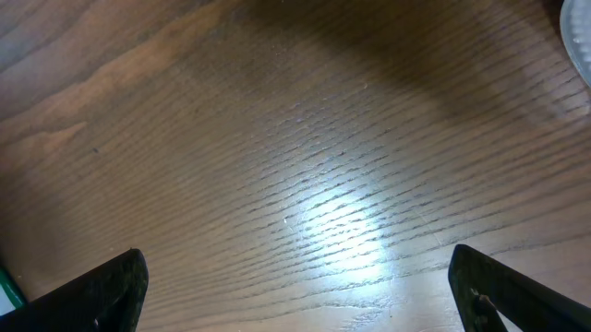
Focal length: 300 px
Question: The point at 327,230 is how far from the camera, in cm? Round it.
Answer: Estimated at 17 cm.

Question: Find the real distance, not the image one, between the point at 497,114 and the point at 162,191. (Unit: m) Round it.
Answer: 0.18 m

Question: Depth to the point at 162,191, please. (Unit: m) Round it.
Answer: Its depth is about 0.19 m.

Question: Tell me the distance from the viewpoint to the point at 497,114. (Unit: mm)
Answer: 133 mm.

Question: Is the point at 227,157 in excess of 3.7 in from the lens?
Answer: yes

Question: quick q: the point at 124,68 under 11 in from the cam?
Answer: yes

